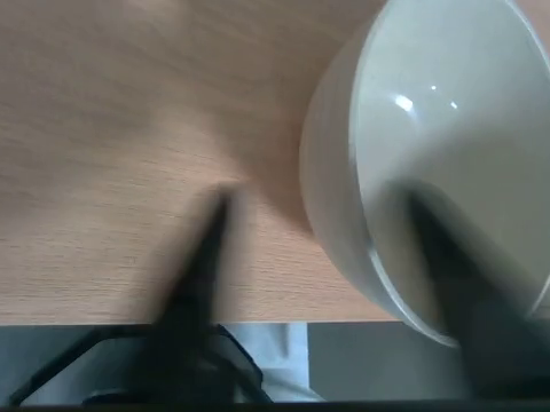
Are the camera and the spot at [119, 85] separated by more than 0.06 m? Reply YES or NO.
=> YES
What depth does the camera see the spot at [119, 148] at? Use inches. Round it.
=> 5
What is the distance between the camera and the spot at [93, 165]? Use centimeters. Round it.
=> 12
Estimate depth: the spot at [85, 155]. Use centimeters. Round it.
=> 12
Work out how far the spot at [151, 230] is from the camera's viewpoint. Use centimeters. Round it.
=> 13
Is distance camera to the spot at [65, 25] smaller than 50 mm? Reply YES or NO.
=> NO
